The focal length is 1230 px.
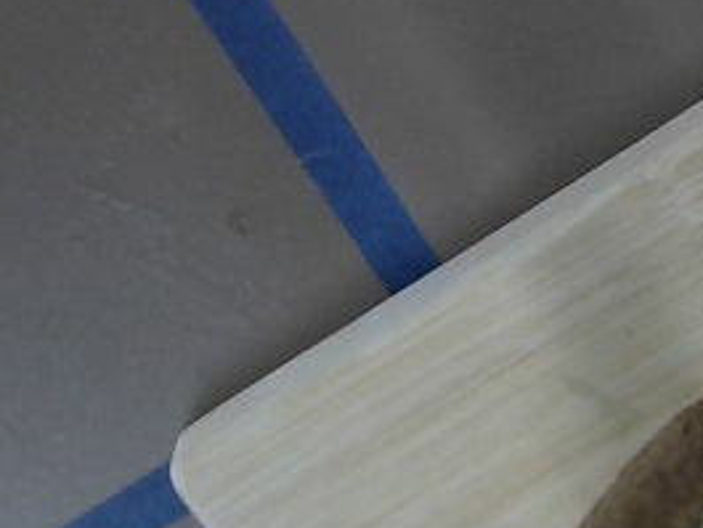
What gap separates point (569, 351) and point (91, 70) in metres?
0.08

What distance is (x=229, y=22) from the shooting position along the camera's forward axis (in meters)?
0.19

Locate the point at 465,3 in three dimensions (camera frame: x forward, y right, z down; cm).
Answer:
(19.0, 1.7, -3.9)

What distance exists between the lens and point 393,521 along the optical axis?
0.19m

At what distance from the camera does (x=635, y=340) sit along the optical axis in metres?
0.19

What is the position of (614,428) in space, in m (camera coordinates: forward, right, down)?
(0.190, 0.041, 0.026)

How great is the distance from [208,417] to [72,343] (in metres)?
0.02

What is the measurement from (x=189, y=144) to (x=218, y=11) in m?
0.02

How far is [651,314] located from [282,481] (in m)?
0.06

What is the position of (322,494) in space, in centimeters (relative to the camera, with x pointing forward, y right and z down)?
(19.3, -0.5, 3.6)

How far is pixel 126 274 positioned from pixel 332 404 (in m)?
0.04

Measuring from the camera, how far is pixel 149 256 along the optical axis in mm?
199

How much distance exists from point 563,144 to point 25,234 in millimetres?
85

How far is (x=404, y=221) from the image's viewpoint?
0.20 metres

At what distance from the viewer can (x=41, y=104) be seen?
194 millimetres

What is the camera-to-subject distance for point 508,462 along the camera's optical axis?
19.2cm

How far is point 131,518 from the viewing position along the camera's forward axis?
0.21 metres

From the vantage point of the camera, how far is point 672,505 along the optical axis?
148mm
